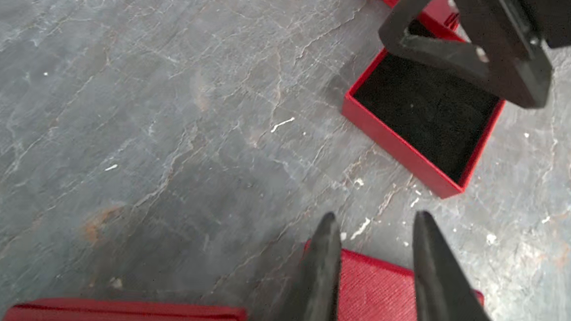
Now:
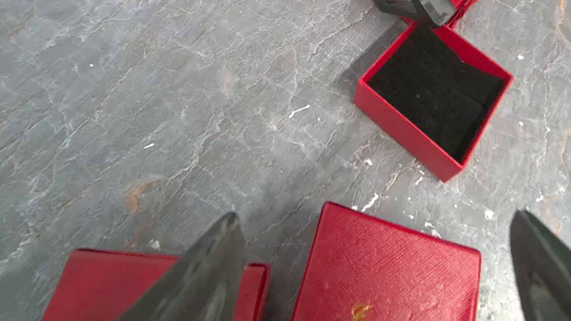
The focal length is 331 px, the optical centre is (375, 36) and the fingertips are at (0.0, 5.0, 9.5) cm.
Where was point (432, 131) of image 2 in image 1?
[428, 146]
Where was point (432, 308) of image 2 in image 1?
out of view
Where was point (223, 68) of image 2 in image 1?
[197, 76]
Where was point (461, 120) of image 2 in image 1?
[460, 132]
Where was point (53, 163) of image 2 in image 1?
out of view
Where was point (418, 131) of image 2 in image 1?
[412, 149]
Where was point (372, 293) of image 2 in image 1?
out of view
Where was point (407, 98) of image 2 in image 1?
[400, 108]
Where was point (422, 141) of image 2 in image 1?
[417, 160]
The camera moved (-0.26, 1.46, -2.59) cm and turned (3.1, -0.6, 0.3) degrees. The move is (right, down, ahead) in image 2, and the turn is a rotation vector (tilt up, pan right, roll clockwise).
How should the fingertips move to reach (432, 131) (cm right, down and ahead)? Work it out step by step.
Same point in image 1: (428, 146)
Lens distortion: small
Without the rotation = (428, 146) rotated by (-3.1, 0.6, -0.3) degrees = (433, 166)
Parallax in y = 166 − 131 = 35 px
Pixels from centre = 166 − 36 = 130 px
Depth = (focal length × move down − pixels from centre × move ahead) ÷ parallax = (331 × 1.46 − 130 × (-2.59)) ÷ 35 = (483.26 − (-336.7)) ÷ 35 = 819.96 ÷ 35 = 23.4 cm
Right of the camera ≈ 4.1 cm
Down from the camera ≈ 6.3 cm
Offset = (right, down, depth) − fingertips = (4.1, 6.3, 23.4) − (0.0, 5.0, 9.5) = (4.1, 1.3, 13.9) cm
Would closing now pinch that exact spot? no
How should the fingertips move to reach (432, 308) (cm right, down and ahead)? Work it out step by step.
Same point in image 1: out of view, so can't triangulate
Depth ≈ 15.4 cm
Right of the camera ≈ 2.7 cm
Down from the camera ≈ 11.9 cm
Offset = (right, down, depth) − fingertips = (2.7, 11.9, 15.4) − (0.0, 5.0, 9.5) = (2.7, 6.9, 5.9) cm
Would closing now pinch that exact spot? no
